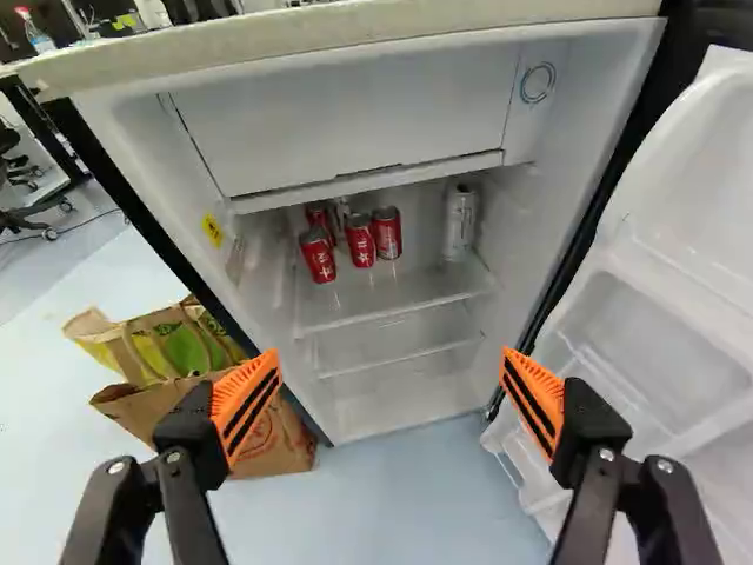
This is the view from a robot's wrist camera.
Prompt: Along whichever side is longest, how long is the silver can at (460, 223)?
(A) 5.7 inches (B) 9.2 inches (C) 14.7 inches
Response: A

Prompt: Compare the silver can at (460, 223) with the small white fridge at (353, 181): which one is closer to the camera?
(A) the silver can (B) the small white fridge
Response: B

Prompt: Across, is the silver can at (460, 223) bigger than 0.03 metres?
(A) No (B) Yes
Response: B

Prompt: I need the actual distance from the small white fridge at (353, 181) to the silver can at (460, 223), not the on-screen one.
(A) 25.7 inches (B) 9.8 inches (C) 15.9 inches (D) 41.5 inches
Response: B

